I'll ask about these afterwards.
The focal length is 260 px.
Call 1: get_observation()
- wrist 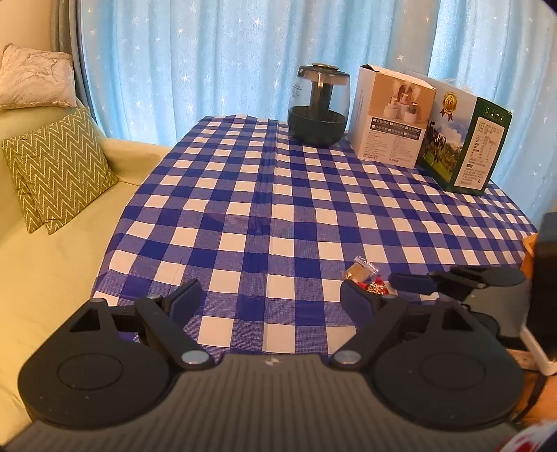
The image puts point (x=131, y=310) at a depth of 8.4 cm.
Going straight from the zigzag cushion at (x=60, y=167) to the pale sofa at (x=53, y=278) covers 40.4 cm.
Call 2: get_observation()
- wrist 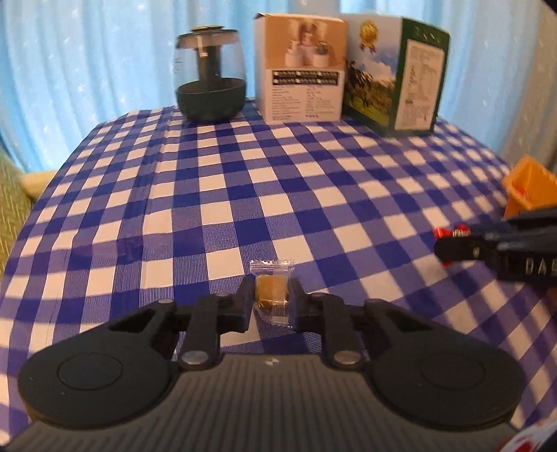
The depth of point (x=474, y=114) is 63.1 cm.
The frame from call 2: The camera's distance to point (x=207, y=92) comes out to 36.9 cm.
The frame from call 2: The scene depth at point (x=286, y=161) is 31.0 cm.
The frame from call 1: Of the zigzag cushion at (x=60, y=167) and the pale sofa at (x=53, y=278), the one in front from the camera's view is the pale sofa.
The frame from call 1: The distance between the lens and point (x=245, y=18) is 61.9 cm.
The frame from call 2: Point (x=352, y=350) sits 6.2 cm from the camera.
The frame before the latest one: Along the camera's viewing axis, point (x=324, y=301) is 23.5 cm out.
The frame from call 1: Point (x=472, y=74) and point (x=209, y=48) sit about 82.6 cm from each other.
